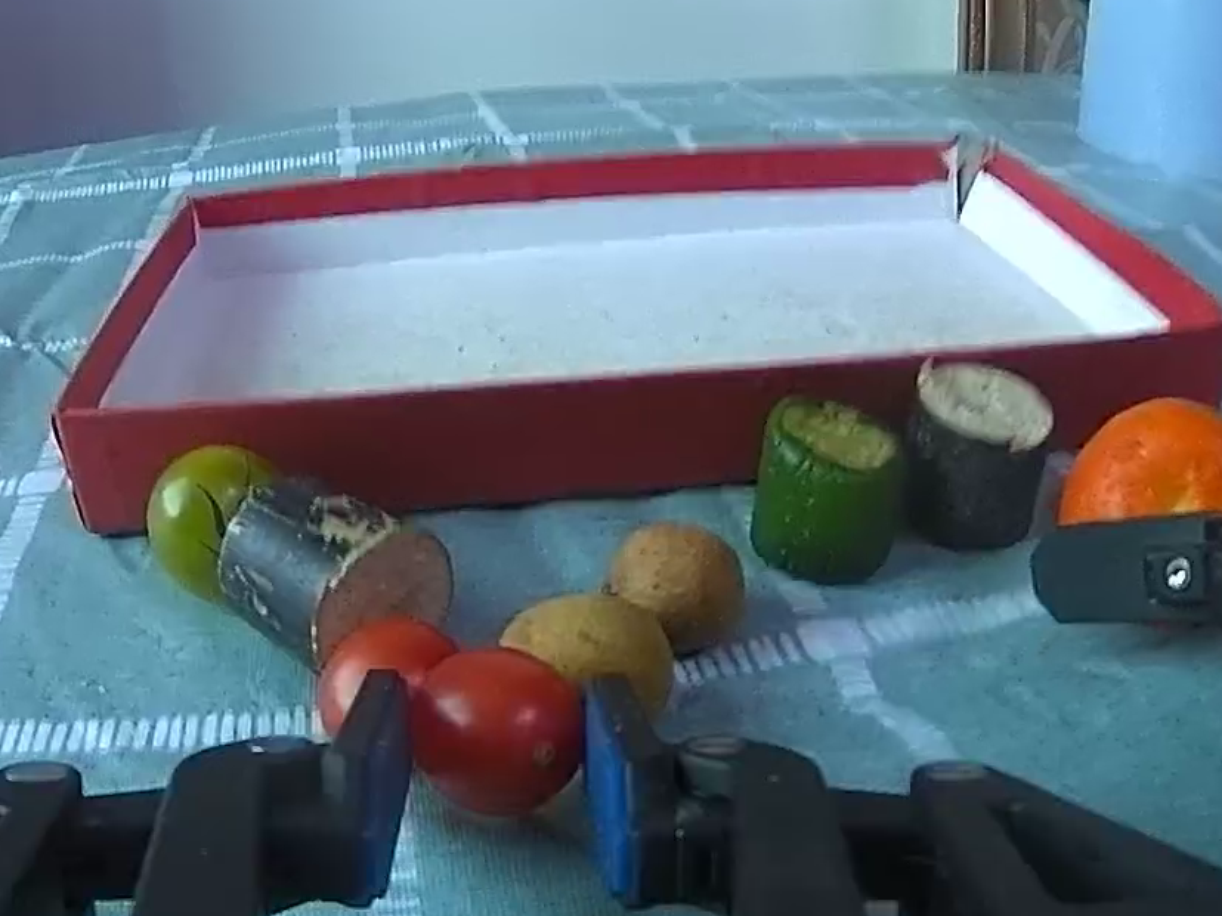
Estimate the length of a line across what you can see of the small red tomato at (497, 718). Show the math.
Actual size ≈ 2.3 cm
Edges: (497, 649), (497, 814)
Apparent size = 814 - 649 = 165 px
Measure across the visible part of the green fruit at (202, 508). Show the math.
Actual size ≈ 3.1 cm
Edges: (170, 576), (232, 446)
Apparent size = √((232 - 170)² + (576 - 446)²) = 144 px
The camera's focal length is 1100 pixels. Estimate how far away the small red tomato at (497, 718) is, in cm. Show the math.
Distance from the camera = focal length · actual size / apparent size = 1100 · 2.3 / 165 = 15.3 cm
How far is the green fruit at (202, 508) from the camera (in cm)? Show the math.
Distance from the camera = focal length · actual size / apparent size = 1100 · 3.1 / 144 = 23.7 cm
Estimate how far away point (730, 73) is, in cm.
118.1
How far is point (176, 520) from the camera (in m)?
0.222
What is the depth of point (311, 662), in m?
0.197
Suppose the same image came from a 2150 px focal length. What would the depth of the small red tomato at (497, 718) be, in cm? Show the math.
Distance from the camera = focal length · actual size / apparent size = 2150 · 2.3 / 165 = 30.0 cm
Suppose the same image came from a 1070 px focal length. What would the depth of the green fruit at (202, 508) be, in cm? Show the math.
Distance from the camera = focal length · actual size / apparent size = 1070 · 3.1 / 144 = 23.0 cm
